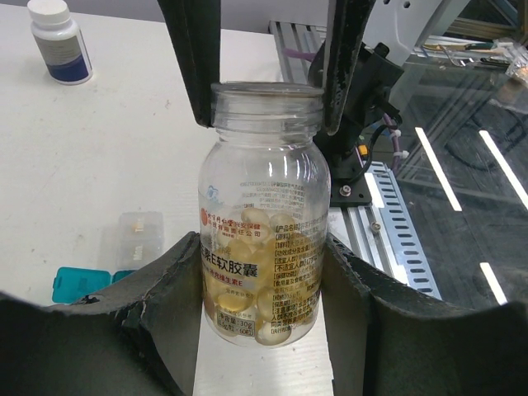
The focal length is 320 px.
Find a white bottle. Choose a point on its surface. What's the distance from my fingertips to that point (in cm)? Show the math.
Where the fingertips would meet: at (264, 240), depth: about 14.9 cm
White bottle: at (58, 33), depth: about 36.6 cm
Ahead = object depth - fingertip depth = 36.6 - 14.9 = 21.7 cm
Right of the fingertips: about -23.6 cm
Down from the fingertips: about -21.0 cm
Distance = sqrt(ahead^2 + right^2 + down^2) = sqrt(21.7^2 + (-23.6)^2 + (-21.0)^2) = 38.3 cm
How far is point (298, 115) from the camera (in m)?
0.101
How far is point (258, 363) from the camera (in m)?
0.271
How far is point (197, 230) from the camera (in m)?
0.330
